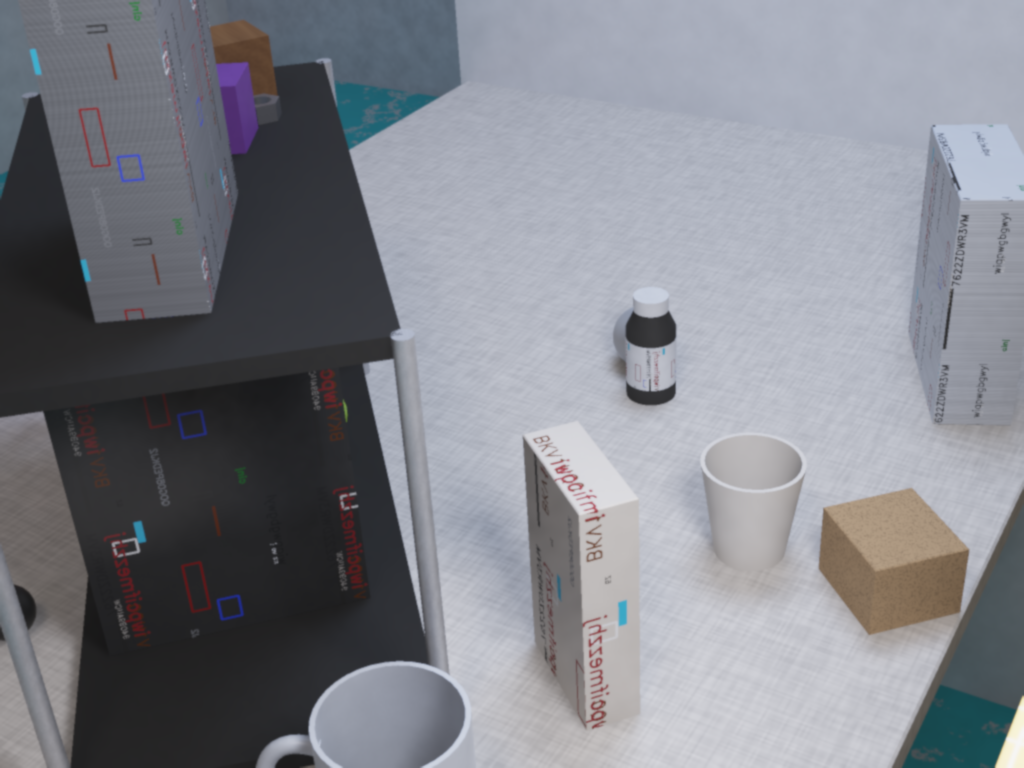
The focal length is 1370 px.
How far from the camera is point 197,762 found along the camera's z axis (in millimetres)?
847

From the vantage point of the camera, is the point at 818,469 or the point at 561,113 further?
the point at 561,113

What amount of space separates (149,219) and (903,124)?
115.7cm

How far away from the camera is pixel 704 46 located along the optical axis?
1.73m

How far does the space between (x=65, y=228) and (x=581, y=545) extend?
376mm

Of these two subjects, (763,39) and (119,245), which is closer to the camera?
(119,245)

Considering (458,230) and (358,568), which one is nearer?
(358,568)

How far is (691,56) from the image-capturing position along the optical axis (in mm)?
1745

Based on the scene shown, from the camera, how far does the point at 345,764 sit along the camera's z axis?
2.595ft

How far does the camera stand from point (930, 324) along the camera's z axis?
3.803ft

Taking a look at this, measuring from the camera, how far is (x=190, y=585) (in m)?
0.92

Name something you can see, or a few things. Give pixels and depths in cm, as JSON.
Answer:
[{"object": "nut", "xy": [267, 108], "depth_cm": 99.1}]

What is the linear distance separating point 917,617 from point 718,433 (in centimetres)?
26.6

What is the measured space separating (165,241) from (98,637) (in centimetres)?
35.4

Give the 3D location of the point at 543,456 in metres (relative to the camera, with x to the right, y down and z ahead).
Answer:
(0.019, 0.044, 0.831)

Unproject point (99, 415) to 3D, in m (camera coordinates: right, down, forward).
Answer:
(-0.253, 0.019, 0.842)

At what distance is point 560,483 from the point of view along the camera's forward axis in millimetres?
807

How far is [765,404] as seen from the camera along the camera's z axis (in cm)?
118.4
